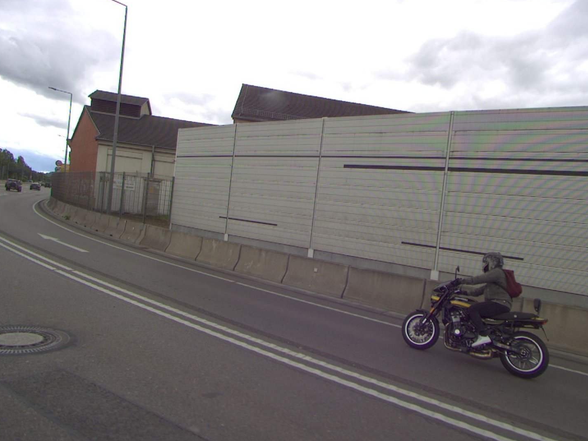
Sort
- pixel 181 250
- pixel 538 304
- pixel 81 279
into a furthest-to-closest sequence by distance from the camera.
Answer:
pixel 181 250, pixel 81 279, pixel 538 304

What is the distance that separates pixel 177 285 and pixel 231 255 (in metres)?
4.19

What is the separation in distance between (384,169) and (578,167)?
459 cm

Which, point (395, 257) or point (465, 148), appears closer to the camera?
point (465, 148)

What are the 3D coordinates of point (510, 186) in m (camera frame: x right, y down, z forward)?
(5.18, -0.77, 9.47)

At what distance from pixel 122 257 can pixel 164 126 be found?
2569 cm

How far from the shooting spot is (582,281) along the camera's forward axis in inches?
339

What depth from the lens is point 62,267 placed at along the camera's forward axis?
362 inches

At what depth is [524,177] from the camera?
9335 millimetres

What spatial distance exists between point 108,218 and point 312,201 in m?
12.0

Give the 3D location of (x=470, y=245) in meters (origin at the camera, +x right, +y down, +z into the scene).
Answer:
(4.42, 0.62, 9.95)

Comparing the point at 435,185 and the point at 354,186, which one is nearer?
the point at 435,185

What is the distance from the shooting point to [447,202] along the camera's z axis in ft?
33.8

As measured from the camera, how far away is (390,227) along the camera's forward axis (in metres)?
11.2

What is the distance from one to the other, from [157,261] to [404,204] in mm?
7545

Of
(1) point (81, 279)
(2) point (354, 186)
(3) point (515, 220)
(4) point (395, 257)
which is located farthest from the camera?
(2) point (354, 186)

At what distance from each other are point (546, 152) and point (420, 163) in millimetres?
2950

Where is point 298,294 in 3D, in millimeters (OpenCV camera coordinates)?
(127, 1766, 10036)

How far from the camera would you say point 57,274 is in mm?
8336

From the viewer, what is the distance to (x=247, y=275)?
480 inches

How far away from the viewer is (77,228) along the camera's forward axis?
2062 cm

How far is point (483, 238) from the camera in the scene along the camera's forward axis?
9.77 meters

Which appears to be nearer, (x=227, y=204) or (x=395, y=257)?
(x=395, y=257)
